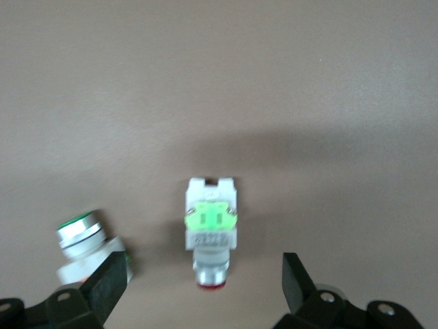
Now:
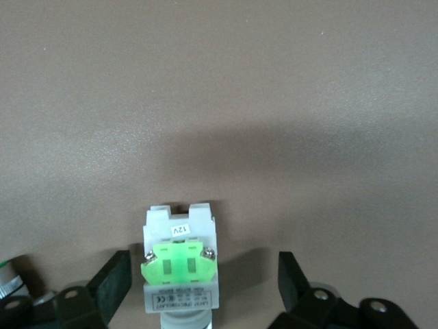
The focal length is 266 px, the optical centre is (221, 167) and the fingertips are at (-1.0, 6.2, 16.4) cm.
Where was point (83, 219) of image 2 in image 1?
[142, 186]
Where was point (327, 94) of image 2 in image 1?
[321, 105]
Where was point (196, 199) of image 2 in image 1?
[223, 175]
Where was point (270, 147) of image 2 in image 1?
[278, 140]
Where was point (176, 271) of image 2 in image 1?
[209, 221]
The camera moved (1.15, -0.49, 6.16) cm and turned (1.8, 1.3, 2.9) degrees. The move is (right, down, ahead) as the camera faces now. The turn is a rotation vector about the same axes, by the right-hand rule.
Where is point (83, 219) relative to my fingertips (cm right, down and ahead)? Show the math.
In image 1: (142, 186)
Lens distortion: small
Without the rotation = (142, 186) rotated by (-1.8, -1.3, -2.9) degrees = (136, 199)
Shift in x = 136 - 83 = 53 px
Pixels from centre = 136 - 221 = -85 px
Depth = (focal length * move right - pixels from centre * move ahead) / shift = (266 * 1.15 - (-85) * 6.16) / 53 = (305.9 - (-523.6)) / 53 = 829.5 / 53 = 15.7 cm
Right of the camera = (x - centre x) * depth / focal length = (83 - 221) * 15.7 / 266 = -8.1 cm
Down from the camera = (y - centre y) * depth / focal length = (219 - 167) * 15.7 / 266 = 3.1 cm
From the fingertips = (right, down, depth) - fingertips = (-8.1, 3.1, 15.7) - (-1.0, 6.2, 16.4) = (-7.1, -3.1, -0.7) cm
Between the fingers? no
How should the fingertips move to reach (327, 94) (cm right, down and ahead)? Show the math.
In image 1: (321, 105)
Lens distortion: small, but the point shifts too little to triangulate reliably
Estimated depth ≈ 15.5 cm
Right of the camera = (x - centre x) * depth / focal length = (327 - 221) * 15.5 / 266 = 6.2 cm
Down from the camera = (y - centre y) * depth / focal length = (94 - 167) * 15.5 / 266 = -4.3 cm
From the fingertips = (right, down, depth) - fingertips = (6.2, -4.3, 15.5) - (-1.0, 6.2, 16.4) = (7.2, -10.5, -0.9) cm
Between the fingers? no
